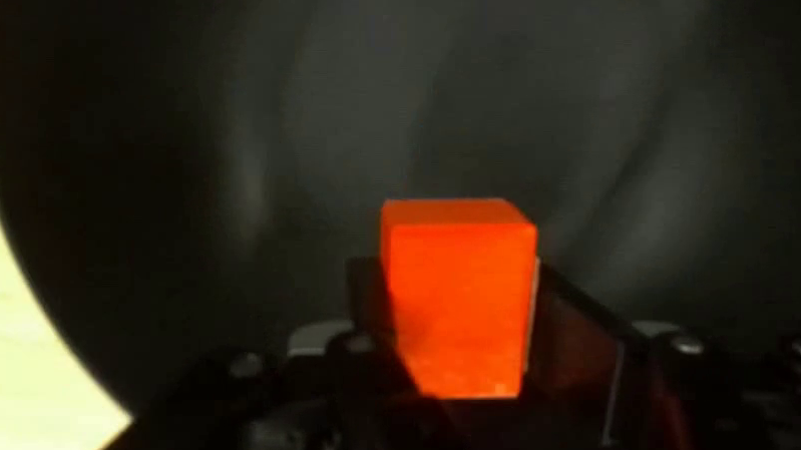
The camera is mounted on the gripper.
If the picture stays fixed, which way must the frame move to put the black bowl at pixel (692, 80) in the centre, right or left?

right

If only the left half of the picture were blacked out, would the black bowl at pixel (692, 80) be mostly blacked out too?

no

